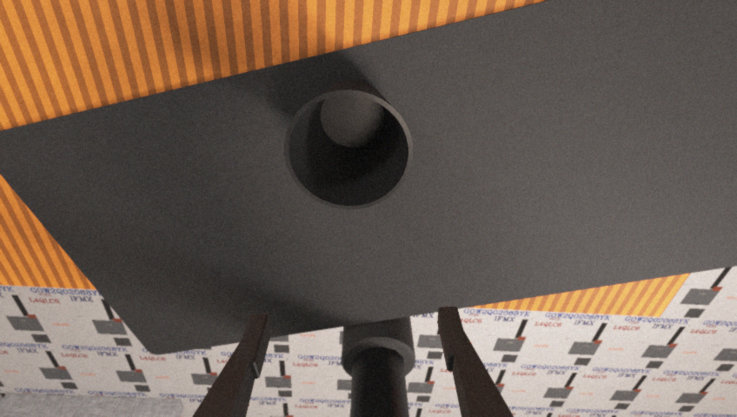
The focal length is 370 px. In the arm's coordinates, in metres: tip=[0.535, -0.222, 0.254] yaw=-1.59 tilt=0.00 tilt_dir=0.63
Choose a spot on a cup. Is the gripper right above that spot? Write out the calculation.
Cup: pixel (348, 147)
Spot straight below the gripper: (360, 128)
Gap right in the picture: about -0.012 m
Gap up in the picture: about -0.016 m
Picture right, in the arm's axes = (cos(yaw), sin(yaw)) = (cos(-1.59), sin(-1.59)) = (-0.019, -1.000)
Picture up, in the arm's axes = (-sin(yaw), cos(yaw)) = (1.000, -0.019)
Move = gap right * picture right + gap up * picture up = -0.012 * (-0.019, -1.000) + (-0.016) * (1.000, -0.019) = (-0.016, 0.012) m
New position = tip + move = (0.535, -0.222) + (-0.016, 0.012) = (0.519, -0.210) m
Distance to move = sqrt((-0.016)^2 + 0.012^2) = 0.02000 m
Lined up (within 0.02 m)? 0.02000 >= 0.02, so no
